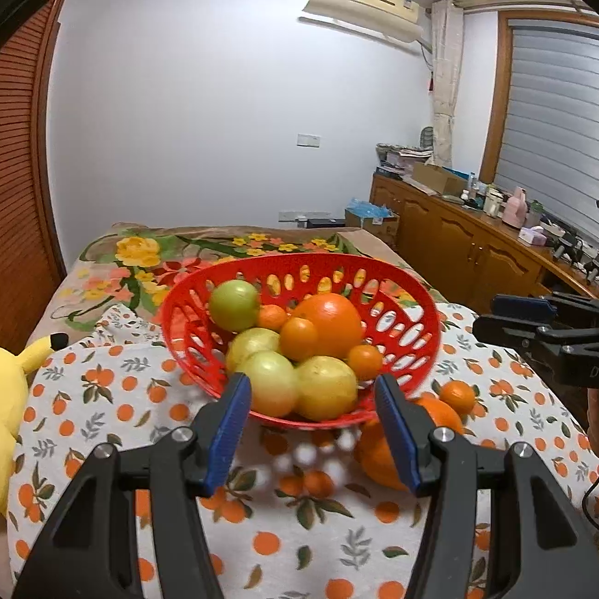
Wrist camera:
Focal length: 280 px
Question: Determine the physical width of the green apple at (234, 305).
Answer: About 5.1 centimetres, judging by the image.

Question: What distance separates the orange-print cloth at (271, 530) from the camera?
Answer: Estimated at 16.4 centimetres.

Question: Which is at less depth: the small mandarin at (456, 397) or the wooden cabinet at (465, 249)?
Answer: The small mandarin is closer.

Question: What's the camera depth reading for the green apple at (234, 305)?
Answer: Close to 25.5 centimetres.

